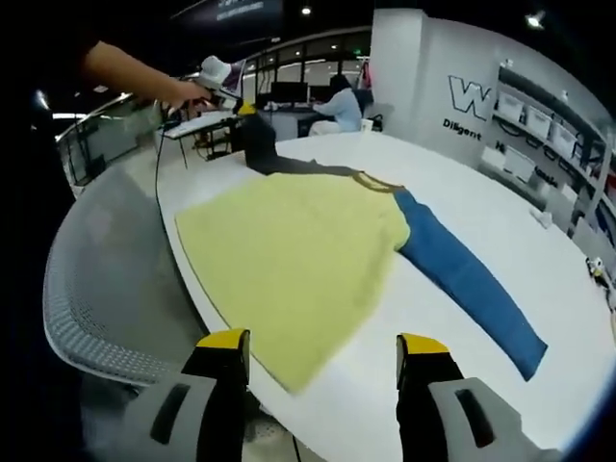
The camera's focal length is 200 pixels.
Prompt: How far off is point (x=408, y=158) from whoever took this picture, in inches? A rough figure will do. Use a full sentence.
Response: Measured from the camera, point (x=408, y=158) is 28in away.

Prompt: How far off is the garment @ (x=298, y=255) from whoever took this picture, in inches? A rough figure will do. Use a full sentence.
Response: Measured from the camera, the garment @ (x=298, y=255) is 11in away.

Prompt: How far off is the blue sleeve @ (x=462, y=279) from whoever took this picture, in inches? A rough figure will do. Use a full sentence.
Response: Measured from the camera, the blue sleeve @ (x=462, y=279) is 10in away.

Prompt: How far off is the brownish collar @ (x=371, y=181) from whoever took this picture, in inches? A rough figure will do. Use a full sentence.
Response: Measured from the camera, the brownish collar @ (x=371, y=181) is 18in away.

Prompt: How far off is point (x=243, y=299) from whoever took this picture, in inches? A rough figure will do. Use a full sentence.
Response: Measured from the camera, point (x=243, y=299) is 8in away.

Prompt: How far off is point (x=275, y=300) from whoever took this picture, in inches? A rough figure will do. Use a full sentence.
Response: Measured from the camera, point (x=275, y=300) is 9in away.

